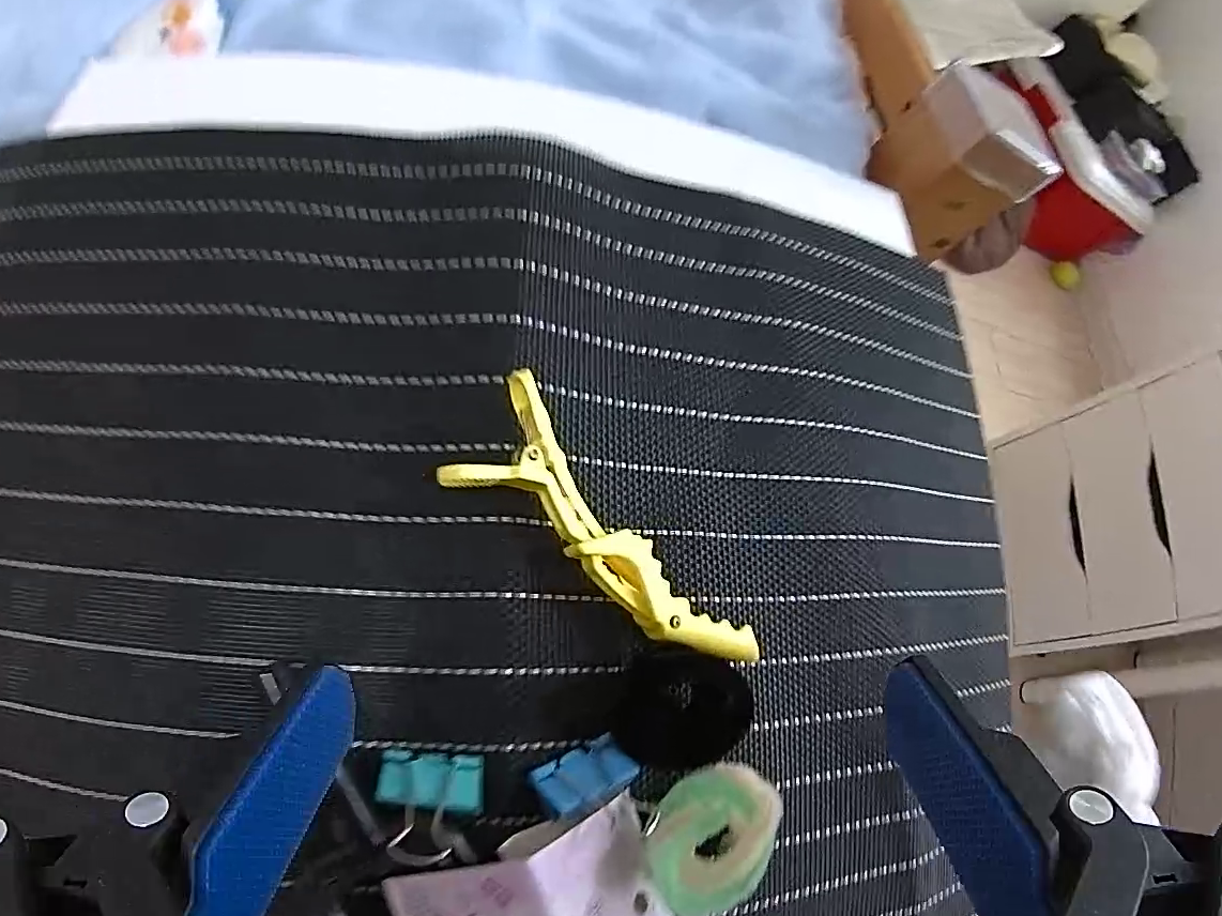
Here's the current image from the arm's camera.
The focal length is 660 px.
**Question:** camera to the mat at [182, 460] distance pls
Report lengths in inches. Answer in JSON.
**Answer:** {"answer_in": 6.0}

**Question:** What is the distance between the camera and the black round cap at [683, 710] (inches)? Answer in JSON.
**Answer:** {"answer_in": 6.4}

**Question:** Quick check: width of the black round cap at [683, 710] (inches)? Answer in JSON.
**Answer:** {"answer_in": 1.4}

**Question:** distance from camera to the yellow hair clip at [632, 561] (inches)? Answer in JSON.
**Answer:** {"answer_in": 6.8}

